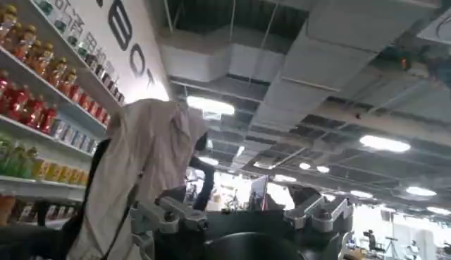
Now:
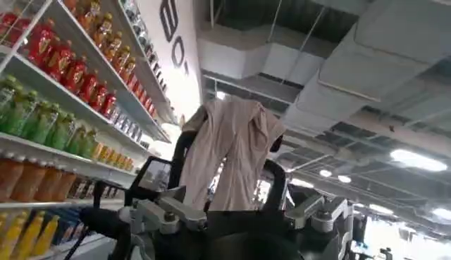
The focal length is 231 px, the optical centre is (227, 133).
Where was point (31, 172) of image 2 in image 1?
out of view
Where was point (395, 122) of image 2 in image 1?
[360, 110]
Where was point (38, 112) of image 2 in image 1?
out of view
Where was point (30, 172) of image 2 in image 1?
out of view
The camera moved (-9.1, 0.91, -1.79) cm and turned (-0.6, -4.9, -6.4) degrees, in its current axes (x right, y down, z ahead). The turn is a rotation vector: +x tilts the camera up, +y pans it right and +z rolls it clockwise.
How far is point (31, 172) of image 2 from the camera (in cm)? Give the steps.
Match in image 1: out of view, so can't triangulate
Depth by eye ~ 98.4 cm
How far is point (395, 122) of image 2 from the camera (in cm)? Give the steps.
Match in image 1: (360, 110)
Lens distortion: small
Without the rotation = (360, 110) rotated by (0.6, 4.9, 6.4) degrees = (390, 123)
Parallax in x = 390 - 395 = -5 px, too small to triangulate
Depth by eye ~ 282.9 cm
